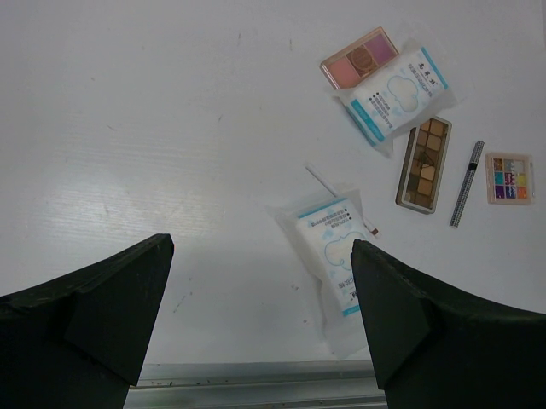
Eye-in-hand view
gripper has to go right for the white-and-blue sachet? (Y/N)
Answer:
Y
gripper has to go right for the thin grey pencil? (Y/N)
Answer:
Y
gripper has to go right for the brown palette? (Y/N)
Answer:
Y
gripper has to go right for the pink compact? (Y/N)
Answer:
Y
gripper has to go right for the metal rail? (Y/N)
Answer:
N
